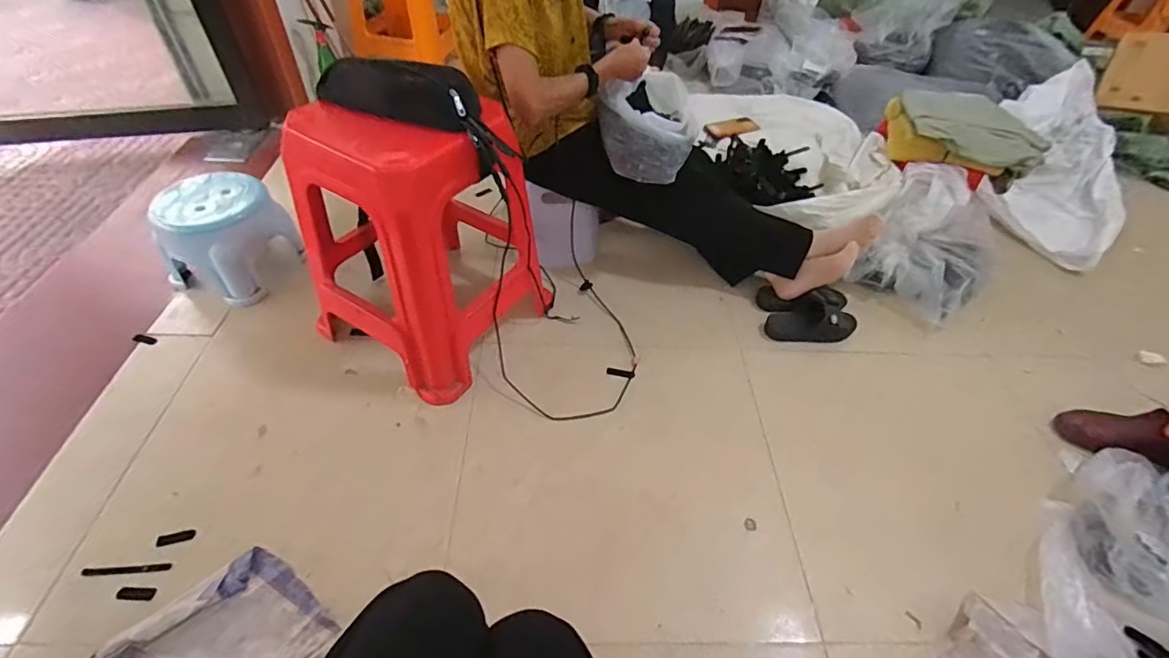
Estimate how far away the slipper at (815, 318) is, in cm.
120.2
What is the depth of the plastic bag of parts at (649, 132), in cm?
114.2
